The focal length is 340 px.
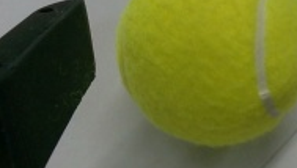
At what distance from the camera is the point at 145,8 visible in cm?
9.9

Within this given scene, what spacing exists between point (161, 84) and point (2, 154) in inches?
1.58

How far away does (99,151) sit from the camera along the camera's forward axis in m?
0.143

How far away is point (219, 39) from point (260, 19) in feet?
0.043

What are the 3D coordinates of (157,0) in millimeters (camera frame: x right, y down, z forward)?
(3, -24, 96)

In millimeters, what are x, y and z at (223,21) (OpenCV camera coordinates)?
(20, -16, 87)

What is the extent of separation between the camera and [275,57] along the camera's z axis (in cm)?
8.8

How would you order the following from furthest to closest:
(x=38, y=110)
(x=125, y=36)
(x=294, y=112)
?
(x=294, y=112) > (x=125, y=36) > (x=38, y=110)

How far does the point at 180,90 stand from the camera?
0.306ft

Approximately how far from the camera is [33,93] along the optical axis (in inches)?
3.02

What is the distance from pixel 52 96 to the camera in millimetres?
83

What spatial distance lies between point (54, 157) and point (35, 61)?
0.077 m

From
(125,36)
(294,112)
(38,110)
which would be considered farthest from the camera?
(294,112)

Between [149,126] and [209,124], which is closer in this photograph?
[209,124]

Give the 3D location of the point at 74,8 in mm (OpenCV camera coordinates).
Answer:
(-18, -19, 91)

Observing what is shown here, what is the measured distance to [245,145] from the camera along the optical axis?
0.444 ft

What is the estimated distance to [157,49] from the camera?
0.307 feet

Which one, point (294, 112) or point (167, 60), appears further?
point (294, 112)

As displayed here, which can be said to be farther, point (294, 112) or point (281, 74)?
point (294, 112)

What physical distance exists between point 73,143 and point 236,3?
0.090m

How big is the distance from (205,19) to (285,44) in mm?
24

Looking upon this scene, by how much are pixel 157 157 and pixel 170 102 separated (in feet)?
0.157

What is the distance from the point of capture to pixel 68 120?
9.0 centimetres
